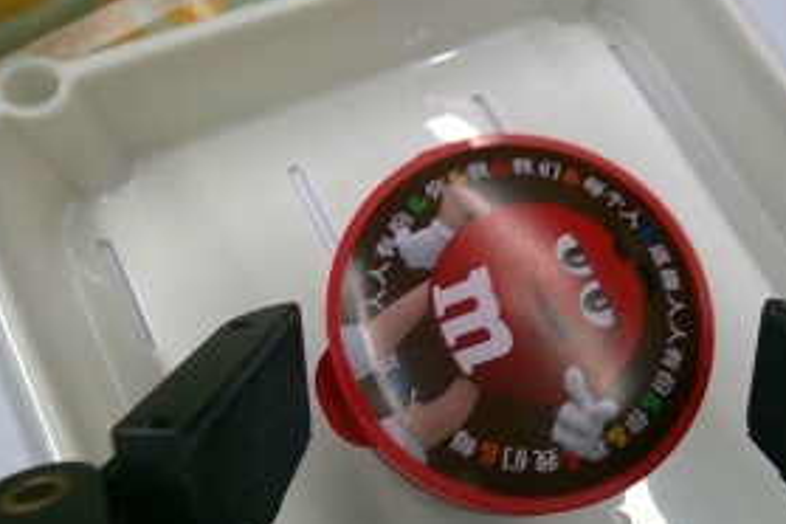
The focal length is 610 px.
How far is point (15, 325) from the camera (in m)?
0.123
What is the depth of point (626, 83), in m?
0.214
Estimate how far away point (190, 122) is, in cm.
17.4
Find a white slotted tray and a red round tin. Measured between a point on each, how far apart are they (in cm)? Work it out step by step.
White slotted tray: at (164, 164), depth ~ 17.7 cm
Red round tin: at (514, 370), depth ~ 9.4 cm
Difference in the image plane ~ 10.8 cm
Depth difference = 17.7 - 9.4 = 8.3 cm
Straight-line distance = sqrt(difference in the image plane**2 + depth difference**2) = sqrt(10.8**2 + 8.3**2) = 13.6 cm
